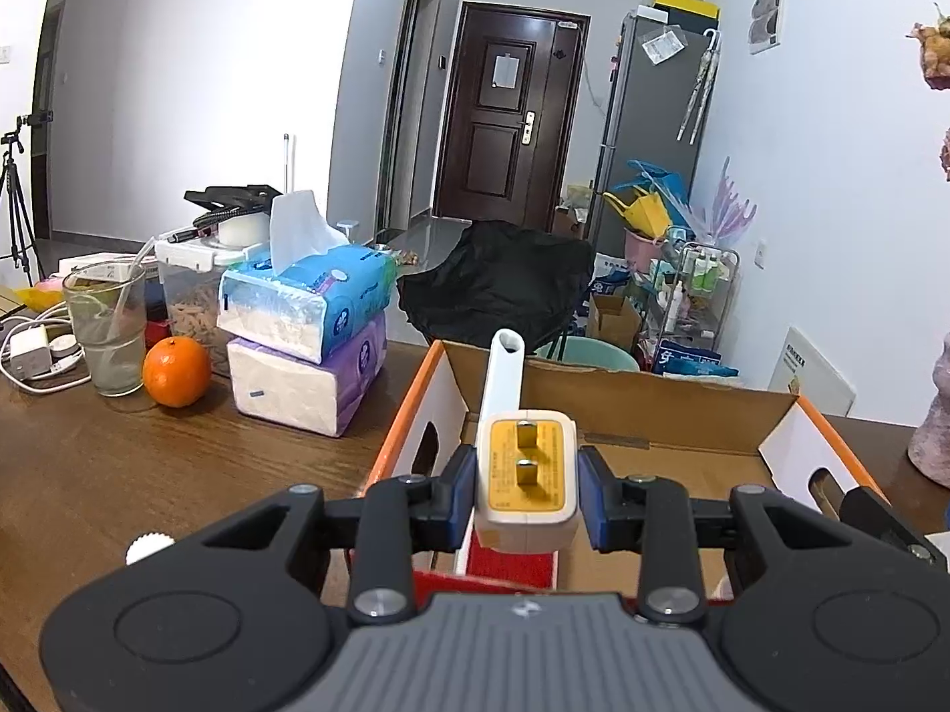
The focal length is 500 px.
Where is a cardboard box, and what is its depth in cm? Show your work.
Pixel: (614, 320)
Edges: (590, 309), (638, 329)
Span in the image = √((638 − 590)² + (329 − 309)²) = 52 px
Real span ≈ 23.9 cm
Depth = focal length × real span / span in the image = 500 × 23.9 / 52 = 229.8 cm
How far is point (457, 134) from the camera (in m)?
4.418
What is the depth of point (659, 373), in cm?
183.3
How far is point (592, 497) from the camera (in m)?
0.109
